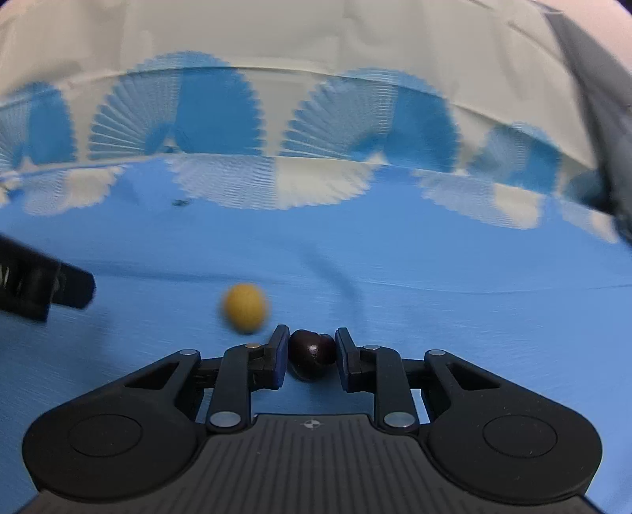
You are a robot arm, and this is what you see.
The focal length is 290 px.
In this image, the depth of the point at (383, 408) is roughly 6.2 centimetres.
The estimated depth of the point at (421, 276) from the camera is 21.8 centimetres.
In the real scene, the point at (383, 408) and the point at (429, 288) are separated by 16.2 centimetres, point to point.
Of the point at (209, 377) and the point at (249, 231), the one sitting further away is the point at (249, 231).
The camera sees the point at (429, 288) at a depth of 20.7 centimetres.
